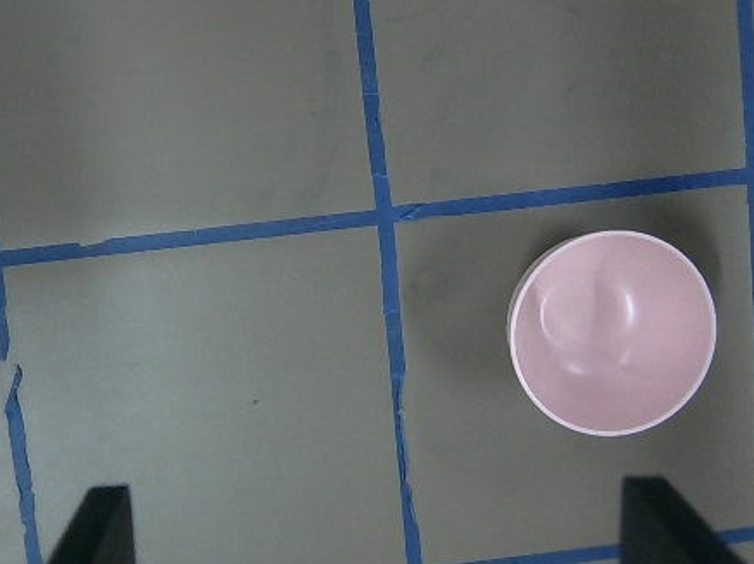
Q: Give the lateral move that would center the gripper on the bowl at (613,311). Reply in plain English.
A: 17.7 centimeters to the right, more or less.
Q: gripper pushed 90 centimeters where it points... still short of the bowl at (613,311)? Write 1 for yes and 0 for no.
A: 0
